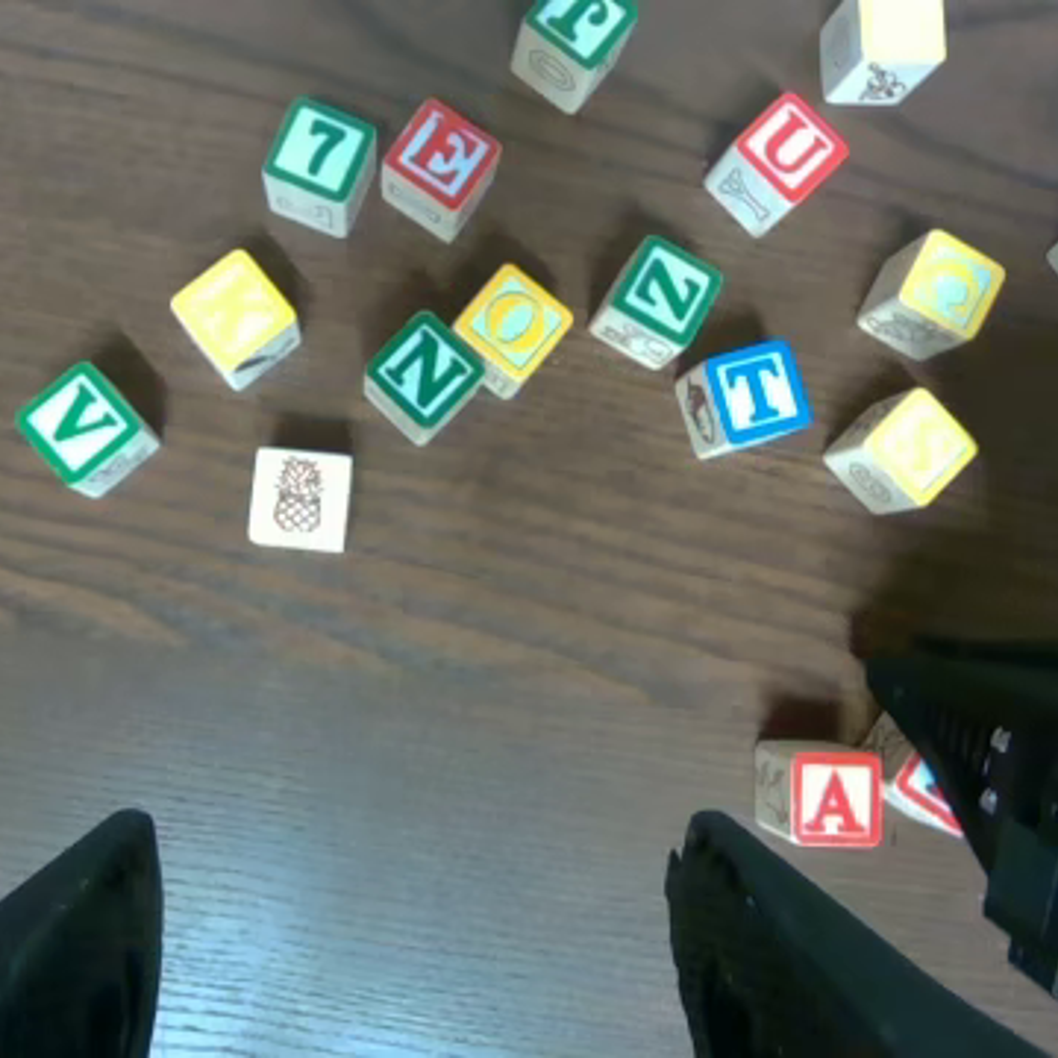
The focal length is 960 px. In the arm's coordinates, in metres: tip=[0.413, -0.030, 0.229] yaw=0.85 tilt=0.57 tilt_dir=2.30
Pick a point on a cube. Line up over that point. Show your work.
Cube: pixel (786, 157)
Spot straight below the gripper: (351, 705)
Gap right in the picture ~ 0.144 m
Gap up in the picture ~ 0.185 m
Picture right, in the arm's axes = (cos(yaw), sin(yaw)) = (cos(0.85), sin(0.85)) = (0.660, 0.751)
Picture up, in the arm's axes = (-sin(yaw), cos(yaw)) = (-0.751, 0.660)
Move = gap right * picture right + gap up * picture up = 0.144 * (0.660, 0.751) + 0.185 * (-0.751, 0.660) = (-0.044, 0.230) m
Target = tip + move = (0.413, -0.030) + (-0.044, 0.230) = (0.369, 0.200) m
Length of the move = sqrt((-0.044)**2 + 0.230**2) = 0.234 m
Lined up before moving (within 0.02 m)? 0.234 >= 0.02, so no
